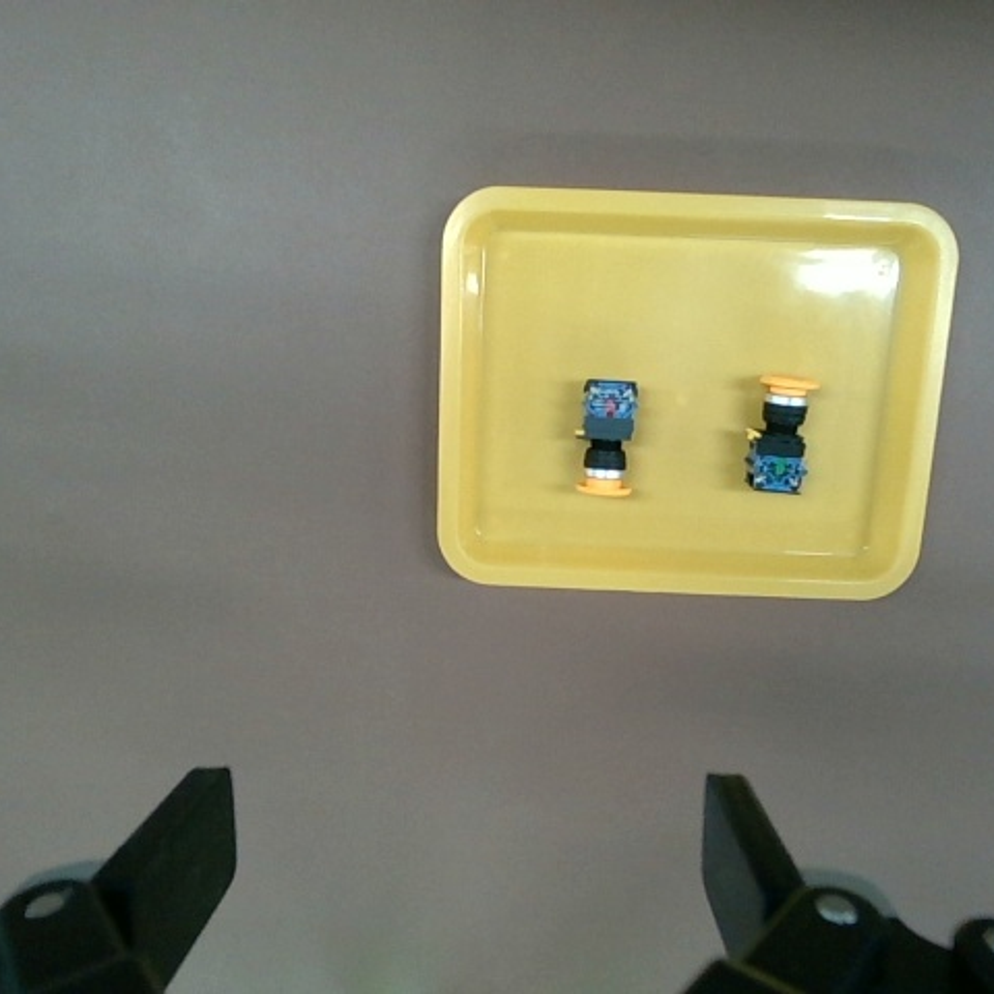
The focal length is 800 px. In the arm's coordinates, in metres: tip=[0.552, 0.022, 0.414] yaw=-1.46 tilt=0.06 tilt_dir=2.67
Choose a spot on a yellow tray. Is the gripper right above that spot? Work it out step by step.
Yellow tray: at (483, 371)
Where the gripper would land: (526, 488)
Gap right in the image ≈ -0.029 m
Gap up in the image ≈ 0.083 m
Image right, in the arm's axes = (cos(yaw), sin(yaw)) = (cos(-1.46), sin(-1.46)) = (0.111, -0.994)
Image up, in the arm's axes = (-sin(yaw), cos(yaw)) = (0.994, 0.111)
Move = gap right × image right + gap up × image up = -0.029 × (0.111, -0.994) + 0.083 × (0.994, 0.111) = (0.079, 0.038) m
New position = tip + move = (0.552, 0.022) + (0.079, 0.038) = (0.631, 0.060) m
Distance to move = √(0.079² + 0.038²) = 0.088 m
Lined up (within 0.02 m)? 0.088 ≥ 0.02, so no
